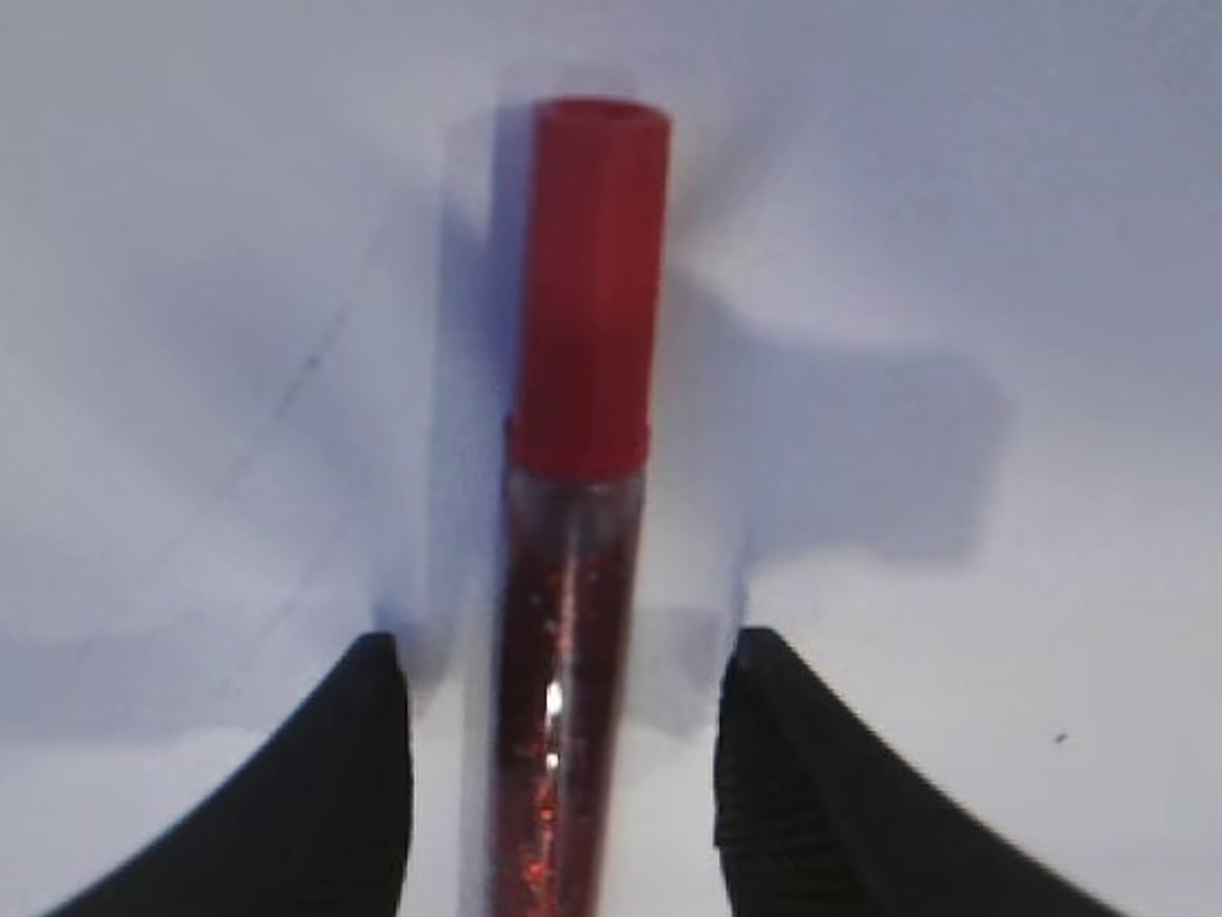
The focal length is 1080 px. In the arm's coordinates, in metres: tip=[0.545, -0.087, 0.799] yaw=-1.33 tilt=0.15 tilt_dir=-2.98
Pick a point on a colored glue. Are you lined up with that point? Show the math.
Colored glue: at (576, 501)
Going straight down, the gripper lands at: (559, 661)
Offset right in the image ~ 0.001 m
Offset up in the image ~ 0.025 m
Image right, in the arm's axes = (cos(yaw), sin(yaw)) = (cos(-1.33), sin(-1.33)) = (0.238, -0.971)
Image up, in the arm's axes = (-sin(yaw), cos(yaw)) = (0.971, 0.238)
Move = offset right * image right + offset up * image up = 0.001 * (0.238, -0.971) + 0.025 * (0.971, 0.238) = (0.025, 0.005) m
Goal = tip + move = (0.545, -0.087) + (0.025, 0.005) = (0.570, -0.082) m
Distance to move = sqrt(0.025**2 + 0.005**2) = 0.025 m
Lined up (within 0.02 m)? 0.025 >= 0.02, so no
